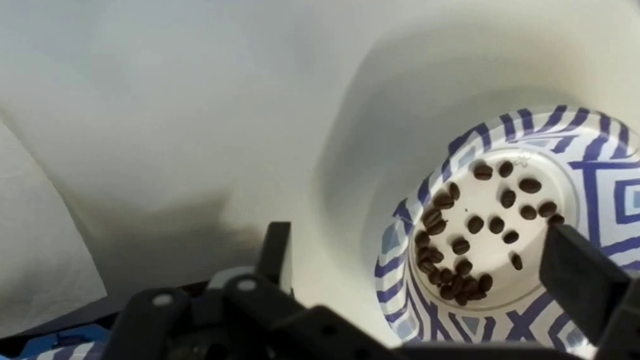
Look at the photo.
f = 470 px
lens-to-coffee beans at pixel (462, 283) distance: 0.263 m
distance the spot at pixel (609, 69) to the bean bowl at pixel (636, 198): 0.067 m
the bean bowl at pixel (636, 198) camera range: 0.230 m
